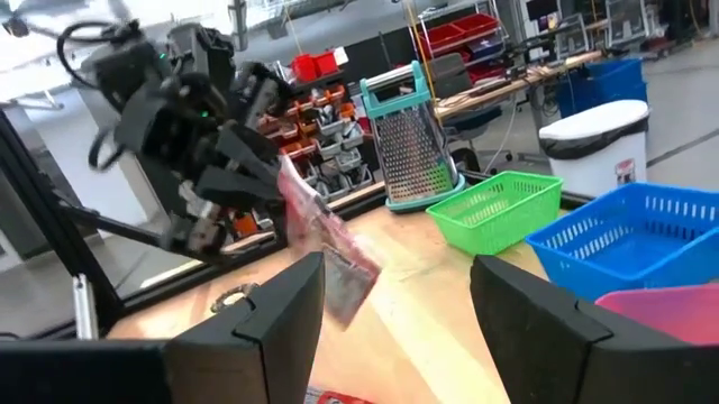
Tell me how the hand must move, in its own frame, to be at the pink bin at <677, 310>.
Should be 18.6 centimetres right, 8.4 centimetres down and 9.0 centimetres forward.
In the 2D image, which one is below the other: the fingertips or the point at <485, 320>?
In the 2D image, the point at <485, 320> is below the fingertips.
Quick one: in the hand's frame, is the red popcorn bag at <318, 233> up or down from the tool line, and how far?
The up/down move of the end effector in its own frame that lines it up with the red popcorn bag at <318, 233> is 4.4 centimetres down.
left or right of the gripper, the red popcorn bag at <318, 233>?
For the red popcorn bag at <318, 233>, it's left.
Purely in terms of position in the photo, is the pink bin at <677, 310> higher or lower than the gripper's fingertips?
The pink bin at <677, 310> is lower in the photo.
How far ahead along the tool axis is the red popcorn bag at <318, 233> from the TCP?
11.6 centimetres more.
